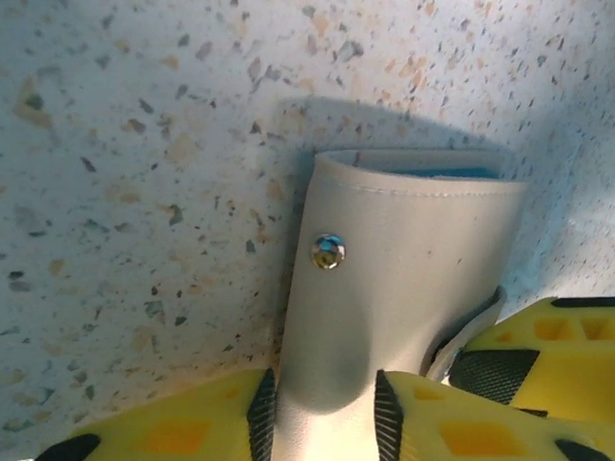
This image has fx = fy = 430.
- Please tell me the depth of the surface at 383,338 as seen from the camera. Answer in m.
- 0.096 m
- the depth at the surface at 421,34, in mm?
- 90 mm
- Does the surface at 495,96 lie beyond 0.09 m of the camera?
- Yes
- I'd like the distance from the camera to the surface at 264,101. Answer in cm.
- 7.5 cm
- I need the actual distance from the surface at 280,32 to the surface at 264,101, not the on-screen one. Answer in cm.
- 1.2 cm
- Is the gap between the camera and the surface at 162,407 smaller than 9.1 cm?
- Yes
